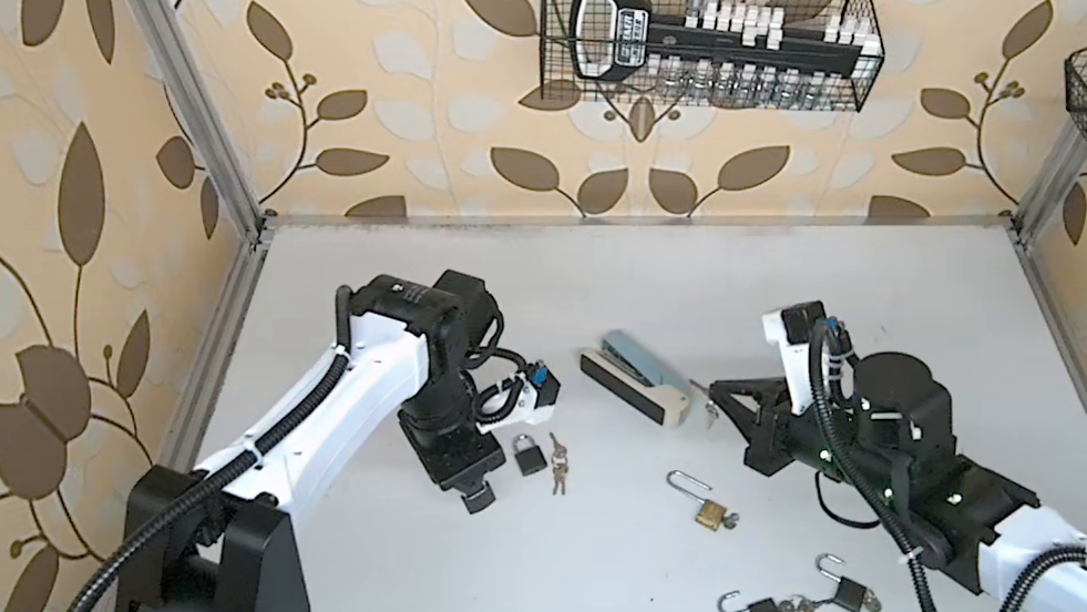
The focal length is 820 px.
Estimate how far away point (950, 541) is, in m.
0.587
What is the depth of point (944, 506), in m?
0.599
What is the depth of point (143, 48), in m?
1.008
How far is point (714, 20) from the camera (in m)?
0.841
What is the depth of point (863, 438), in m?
0.630
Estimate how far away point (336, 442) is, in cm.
52.3
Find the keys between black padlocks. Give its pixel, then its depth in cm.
(803, 605), 86.6 cm
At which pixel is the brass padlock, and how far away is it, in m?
(710, 516), 0.928 m
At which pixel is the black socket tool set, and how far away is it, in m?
(693, 47), 0.840 m
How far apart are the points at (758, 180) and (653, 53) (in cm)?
38.4
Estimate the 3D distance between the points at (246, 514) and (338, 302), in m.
0.190
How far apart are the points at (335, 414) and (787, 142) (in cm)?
83.6
